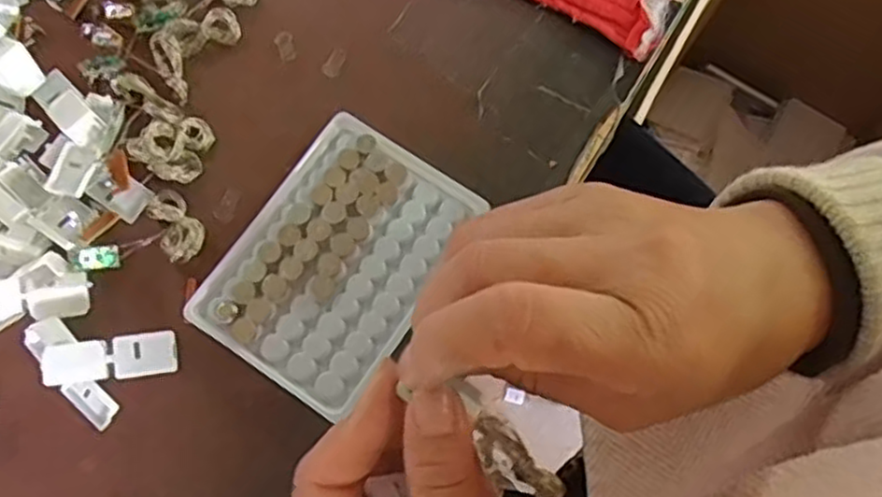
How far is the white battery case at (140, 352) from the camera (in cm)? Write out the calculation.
Edge pixels: (109, 359), (177, 349)
Physical span: about 3.2 cm
Span in the image = sqrt((177 - 109)^2 + (359 - 349)^2) = 69 px
Focal length: about 710 px
Depth = focal length * physical span / span in the image = 710 * 3.2 / 69 = 32.9 cm
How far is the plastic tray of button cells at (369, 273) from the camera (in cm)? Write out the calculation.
Edge pixels: (412, 153), (259, 371)
Physical span: about 13.0 cm
Span in the image = sqrt((412 - 259)^2 + (371 - 153)^2) = 266 px
Depth = focal length * physical span / span in the image = 710 * 13.0 / 266 = 34.7 cm
